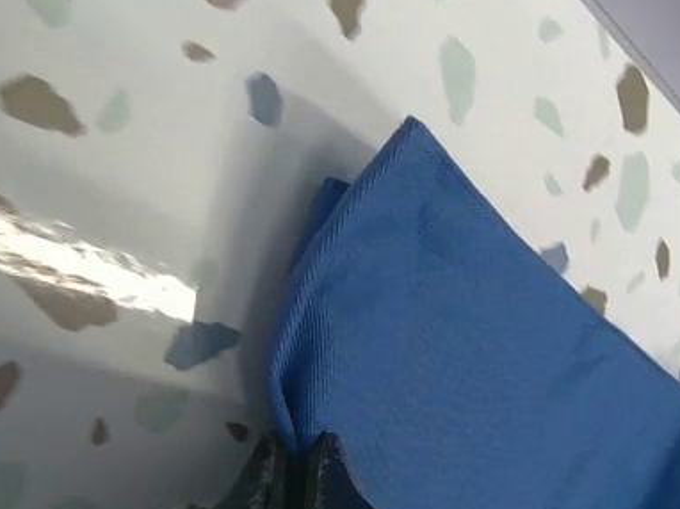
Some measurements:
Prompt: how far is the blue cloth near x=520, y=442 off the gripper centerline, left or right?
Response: right 2.4 in

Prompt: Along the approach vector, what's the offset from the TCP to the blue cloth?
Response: 1.1 in

